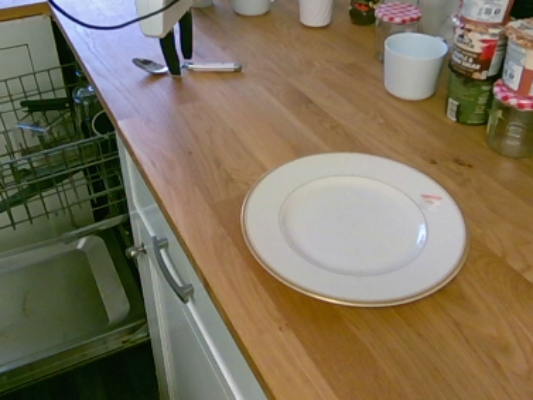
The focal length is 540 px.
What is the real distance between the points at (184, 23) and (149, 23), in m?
0.145
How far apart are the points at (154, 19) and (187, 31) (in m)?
0.155
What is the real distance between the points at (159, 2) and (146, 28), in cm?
5.0
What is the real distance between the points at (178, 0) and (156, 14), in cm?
8.0
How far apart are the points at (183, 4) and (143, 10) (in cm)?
10.0
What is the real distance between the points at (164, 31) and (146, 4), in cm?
5.0
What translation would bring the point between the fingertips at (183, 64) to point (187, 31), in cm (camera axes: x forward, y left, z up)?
0.1, -0.8, 5.9
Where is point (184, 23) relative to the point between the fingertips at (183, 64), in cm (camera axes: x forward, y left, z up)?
-0.7, -0.4, 7.3
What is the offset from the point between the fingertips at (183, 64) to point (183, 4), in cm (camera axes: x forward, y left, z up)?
-6.9, -1.1, 9.2
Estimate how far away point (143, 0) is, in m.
0.831
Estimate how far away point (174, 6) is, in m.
0.886
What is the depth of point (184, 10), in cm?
92.7
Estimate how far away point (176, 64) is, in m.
0.938
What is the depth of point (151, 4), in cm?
83.0
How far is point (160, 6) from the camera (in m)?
0.828
